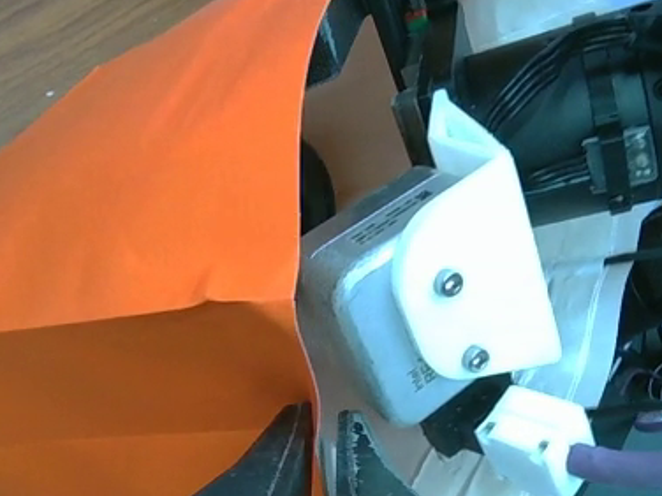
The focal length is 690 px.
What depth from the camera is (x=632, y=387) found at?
21.37 inches

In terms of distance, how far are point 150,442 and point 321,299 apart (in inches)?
2.87

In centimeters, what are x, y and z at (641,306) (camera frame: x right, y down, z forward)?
(22.9, 4.3, 49.3)

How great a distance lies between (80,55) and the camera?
0.452 m

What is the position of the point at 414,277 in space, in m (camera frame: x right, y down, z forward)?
(0.016, 0.006, 0.128)

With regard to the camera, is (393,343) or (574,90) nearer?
(393,343)

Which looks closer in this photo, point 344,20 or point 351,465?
point 351,465

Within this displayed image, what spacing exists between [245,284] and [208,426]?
5.2 centimetres

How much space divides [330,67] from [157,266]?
0.224 feet

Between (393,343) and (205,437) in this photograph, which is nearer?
(393,343)

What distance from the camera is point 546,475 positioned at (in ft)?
0.444

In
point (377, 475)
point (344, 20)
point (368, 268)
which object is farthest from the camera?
point (344, 20)

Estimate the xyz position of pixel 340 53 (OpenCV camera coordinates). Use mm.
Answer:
(3, -49, 178)

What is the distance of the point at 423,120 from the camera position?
0.570 feet

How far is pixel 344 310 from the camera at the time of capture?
0.423 feet

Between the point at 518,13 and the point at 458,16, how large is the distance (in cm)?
6.0

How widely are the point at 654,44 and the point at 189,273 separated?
0.444 ft

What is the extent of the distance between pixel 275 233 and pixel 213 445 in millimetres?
65

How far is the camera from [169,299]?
0.437 feet

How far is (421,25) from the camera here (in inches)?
8.41

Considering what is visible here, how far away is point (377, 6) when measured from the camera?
204 mm

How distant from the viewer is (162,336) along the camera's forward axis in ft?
0.458

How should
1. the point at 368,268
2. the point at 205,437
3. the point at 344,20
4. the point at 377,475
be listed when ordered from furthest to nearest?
the point at 344,20 > the point at 205,437 > the point at 368,268 > the point at 377,475
